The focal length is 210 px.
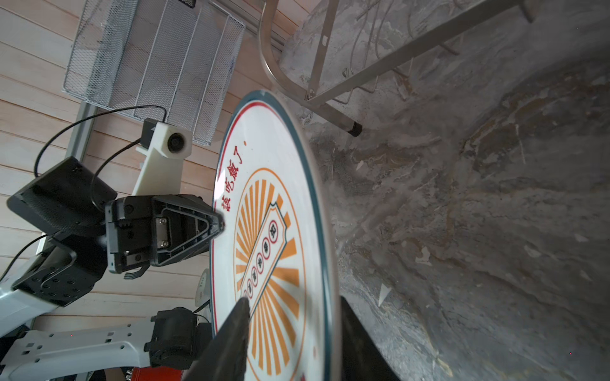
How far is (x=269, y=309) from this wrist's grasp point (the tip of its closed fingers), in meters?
0.025

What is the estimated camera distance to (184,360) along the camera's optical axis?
383 mm

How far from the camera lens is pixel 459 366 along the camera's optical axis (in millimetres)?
136

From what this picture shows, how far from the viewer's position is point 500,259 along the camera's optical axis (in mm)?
132

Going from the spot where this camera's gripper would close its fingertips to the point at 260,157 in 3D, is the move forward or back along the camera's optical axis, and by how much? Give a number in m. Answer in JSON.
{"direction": "forward", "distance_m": 0.037}

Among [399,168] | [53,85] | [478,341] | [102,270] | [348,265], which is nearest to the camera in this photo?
[478,341]

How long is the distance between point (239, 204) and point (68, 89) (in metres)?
0.569

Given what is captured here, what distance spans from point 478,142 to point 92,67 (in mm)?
712

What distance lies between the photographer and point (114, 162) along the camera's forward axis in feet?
1.966

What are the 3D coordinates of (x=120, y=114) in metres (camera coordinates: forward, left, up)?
(0.586, 0.465, 0.187)

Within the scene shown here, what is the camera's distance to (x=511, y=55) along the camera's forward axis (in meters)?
0.154

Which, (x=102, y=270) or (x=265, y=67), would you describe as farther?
(x=102, y=270)

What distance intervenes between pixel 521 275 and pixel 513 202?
4.1 centimetres

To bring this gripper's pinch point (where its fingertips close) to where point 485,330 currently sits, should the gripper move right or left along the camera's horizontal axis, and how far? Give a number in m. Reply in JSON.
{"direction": "right", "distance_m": 0.121}

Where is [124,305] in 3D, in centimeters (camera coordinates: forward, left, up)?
(65.2, 50.4, -34.2)

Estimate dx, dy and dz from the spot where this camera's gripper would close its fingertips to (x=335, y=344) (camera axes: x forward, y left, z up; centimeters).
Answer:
(-3.5, -1.4, 0.9)

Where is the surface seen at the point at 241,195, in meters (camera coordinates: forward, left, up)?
(0.164, 0.037, -0.006)

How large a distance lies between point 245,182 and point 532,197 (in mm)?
180

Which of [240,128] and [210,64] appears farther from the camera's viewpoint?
[210,64]

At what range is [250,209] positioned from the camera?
150 millimetres

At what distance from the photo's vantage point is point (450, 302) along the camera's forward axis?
148mm

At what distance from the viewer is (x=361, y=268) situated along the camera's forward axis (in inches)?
8.59

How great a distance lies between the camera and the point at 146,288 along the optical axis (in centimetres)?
67.2

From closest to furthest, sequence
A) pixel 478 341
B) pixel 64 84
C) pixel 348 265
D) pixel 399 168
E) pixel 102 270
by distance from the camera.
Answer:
pixel 478 341 < pixel 399 168 < pixel 348 265 < pixel 102 270 < pixel 64 84

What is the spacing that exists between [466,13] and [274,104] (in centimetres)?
10.4

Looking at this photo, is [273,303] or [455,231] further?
[455,231]

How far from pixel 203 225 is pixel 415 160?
214 millimetres
